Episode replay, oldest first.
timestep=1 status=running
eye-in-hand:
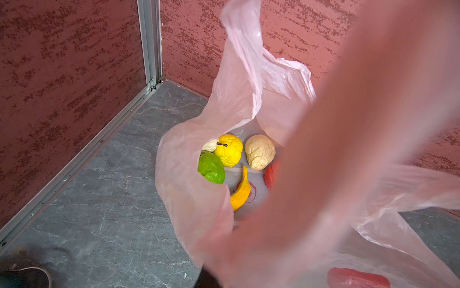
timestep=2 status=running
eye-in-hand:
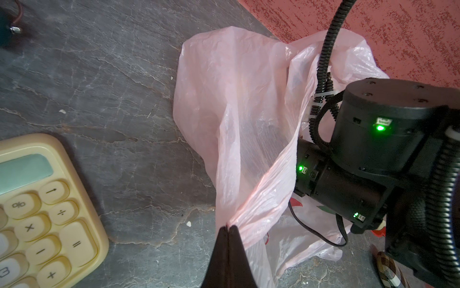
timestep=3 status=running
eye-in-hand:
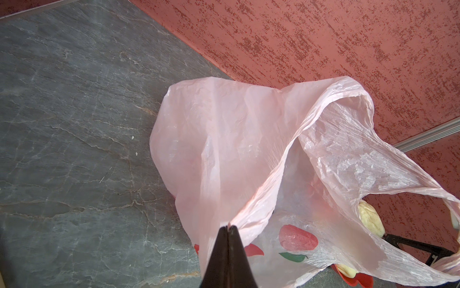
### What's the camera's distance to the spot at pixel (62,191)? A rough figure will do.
20 centimetres

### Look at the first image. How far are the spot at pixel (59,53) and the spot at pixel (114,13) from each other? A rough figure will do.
12 centimetres

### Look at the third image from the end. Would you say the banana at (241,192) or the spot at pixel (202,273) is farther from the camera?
the banana at (241,192)

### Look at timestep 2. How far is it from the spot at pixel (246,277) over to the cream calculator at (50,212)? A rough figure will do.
17 centimetres

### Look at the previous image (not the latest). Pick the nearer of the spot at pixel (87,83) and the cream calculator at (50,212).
the cream calculator at (50,212)

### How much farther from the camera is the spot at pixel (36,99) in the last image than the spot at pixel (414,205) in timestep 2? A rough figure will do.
11 centimetres

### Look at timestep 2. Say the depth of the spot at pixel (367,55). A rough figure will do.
17 centimetres

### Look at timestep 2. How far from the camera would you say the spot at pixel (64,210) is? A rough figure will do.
14 centimetres

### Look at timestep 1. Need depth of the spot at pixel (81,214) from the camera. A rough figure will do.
26 centimetres

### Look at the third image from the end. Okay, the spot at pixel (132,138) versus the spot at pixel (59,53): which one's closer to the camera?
the spot at pixel (59,53)

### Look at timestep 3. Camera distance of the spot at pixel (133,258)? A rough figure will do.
20 centimetres

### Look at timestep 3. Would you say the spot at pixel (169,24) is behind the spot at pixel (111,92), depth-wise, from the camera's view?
yes

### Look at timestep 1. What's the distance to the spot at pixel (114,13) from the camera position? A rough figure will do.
30 centimetres

